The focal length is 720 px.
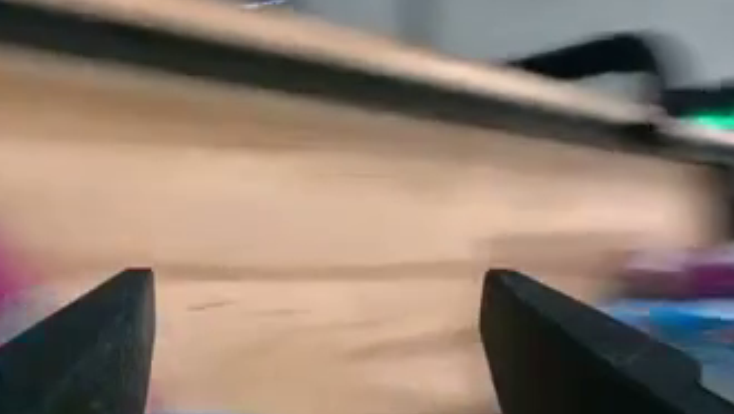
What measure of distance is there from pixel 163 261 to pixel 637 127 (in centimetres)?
41.4

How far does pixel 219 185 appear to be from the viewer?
1.151 ft

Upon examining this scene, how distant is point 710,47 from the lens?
2889mm

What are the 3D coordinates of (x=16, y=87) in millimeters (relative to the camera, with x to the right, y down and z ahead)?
(-149, -51, 287)

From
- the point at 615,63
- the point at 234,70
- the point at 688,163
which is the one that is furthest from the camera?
the point at 688,163

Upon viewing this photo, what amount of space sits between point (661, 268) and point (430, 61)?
10.39 inches

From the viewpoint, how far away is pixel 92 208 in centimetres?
30.6

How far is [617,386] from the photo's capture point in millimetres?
79

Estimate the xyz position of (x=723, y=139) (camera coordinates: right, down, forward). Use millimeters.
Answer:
(319, -63, 701)

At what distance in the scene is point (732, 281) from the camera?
1.711 feet

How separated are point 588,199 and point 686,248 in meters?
0.146

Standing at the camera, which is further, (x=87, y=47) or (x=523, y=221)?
(x=523, y=221)

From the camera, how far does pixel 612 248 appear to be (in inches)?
22.91

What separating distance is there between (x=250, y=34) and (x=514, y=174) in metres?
0.230

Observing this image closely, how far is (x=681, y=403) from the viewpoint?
0.235 feet

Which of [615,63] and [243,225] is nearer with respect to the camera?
[243,225]

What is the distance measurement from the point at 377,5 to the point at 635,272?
1.271 metres

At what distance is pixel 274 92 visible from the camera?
1.241 ft

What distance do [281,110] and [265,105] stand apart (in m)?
0.010

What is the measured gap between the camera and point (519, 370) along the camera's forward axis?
0.323ft

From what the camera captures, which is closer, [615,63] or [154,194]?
[154,194]

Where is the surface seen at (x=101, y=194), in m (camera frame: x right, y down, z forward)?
(-0.119, -0.005, 0.309)

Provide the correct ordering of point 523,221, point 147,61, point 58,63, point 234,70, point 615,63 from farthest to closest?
1. point 615,63
2. point 523,221
3. point 234,70
4. point 147,61
5. point 58,63
